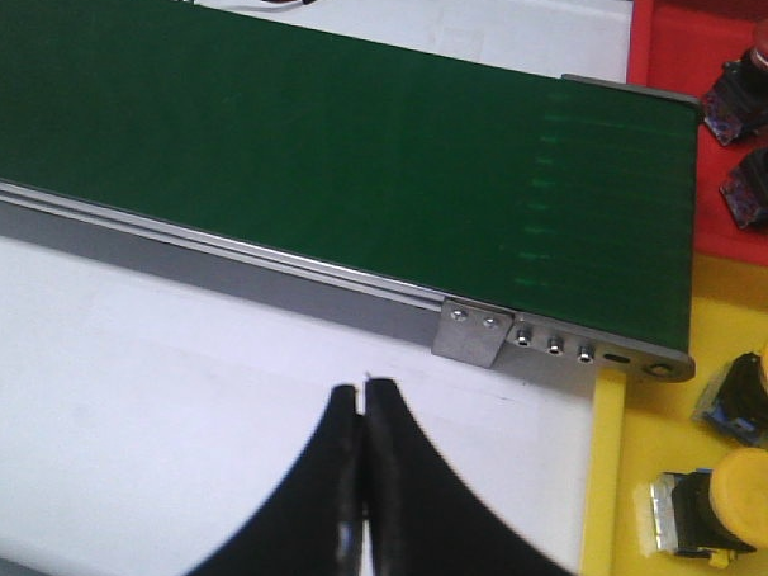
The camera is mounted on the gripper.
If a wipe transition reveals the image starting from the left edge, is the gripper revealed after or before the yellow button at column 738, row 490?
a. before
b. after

a. before

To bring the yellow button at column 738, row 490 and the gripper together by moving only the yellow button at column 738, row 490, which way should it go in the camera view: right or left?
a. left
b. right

a. left

